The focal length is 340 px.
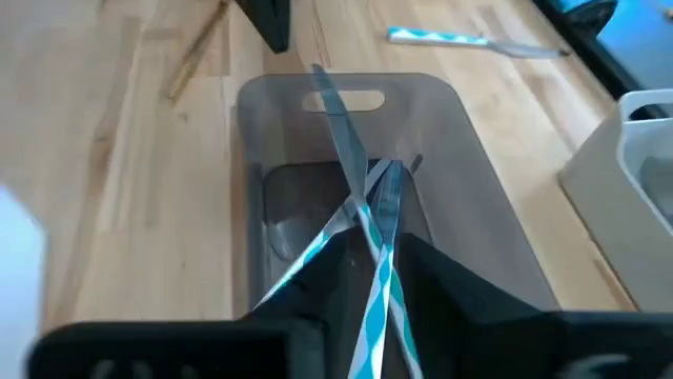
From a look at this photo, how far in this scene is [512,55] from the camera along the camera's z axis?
39.8 cm

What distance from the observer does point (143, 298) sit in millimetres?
207

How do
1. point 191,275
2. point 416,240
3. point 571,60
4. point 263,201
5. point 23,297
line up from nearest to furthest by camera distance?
point 416,240
point 23,297
point 191,275
point 263,201
point 571,60

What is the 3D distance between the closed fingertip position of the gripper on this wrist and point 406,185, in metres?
0.175

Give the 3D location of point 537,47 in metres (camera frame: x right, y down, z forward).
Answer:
(0.237, -0.173, 0.412)

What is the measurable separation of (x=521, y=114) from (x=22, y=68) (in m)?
0.462

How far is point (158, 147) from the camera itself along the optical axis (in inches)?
10.54

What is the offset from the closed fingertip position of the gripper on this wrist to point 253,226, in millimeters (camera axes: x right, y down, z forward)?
(-74, 7, 133)

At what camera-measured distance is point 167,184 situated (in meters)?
0.251

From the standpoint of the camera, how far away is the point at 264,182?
263 mm

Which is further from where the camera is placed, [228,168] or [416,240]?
[228,168]

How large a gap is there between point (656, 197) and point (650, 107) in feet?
0.264

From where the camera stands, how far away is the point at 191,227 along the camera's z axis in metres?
0.236

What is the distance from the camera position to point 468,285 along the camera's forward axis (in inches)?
2.75

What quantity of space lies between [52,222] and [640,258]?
0.402 metres

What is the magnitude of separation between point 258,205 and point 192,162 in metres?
0.064

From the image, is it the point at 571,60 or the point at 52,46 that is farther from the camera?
the point at 571,60

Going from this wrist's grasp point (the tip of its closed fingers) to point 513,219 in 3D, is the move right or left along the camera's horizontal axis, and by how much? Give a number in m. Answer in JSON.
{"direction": "right", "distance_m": 0.126}

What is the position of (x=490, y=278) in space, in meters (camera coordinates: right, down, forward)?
(0.106, 0.063, 0.244)

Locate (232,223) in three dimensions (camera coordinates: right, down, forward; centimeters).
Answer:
(-7.8, 2.4, 24.1)

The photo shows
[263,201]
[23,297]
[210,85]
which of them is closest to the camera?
[23,297]

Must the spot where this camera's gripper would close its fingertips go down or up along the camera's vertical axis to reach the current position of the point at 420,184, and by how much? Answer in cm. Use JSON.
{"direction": "up", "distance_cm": 2.3}

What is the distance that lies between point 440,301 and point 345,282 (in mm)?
21

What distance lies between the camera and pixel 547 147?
0.322 meters

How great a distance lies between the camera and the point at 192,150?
0.271m

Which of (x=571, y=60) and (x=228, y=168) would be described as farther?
(x=571, y=60)

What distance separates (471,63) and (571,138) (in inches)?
5.11
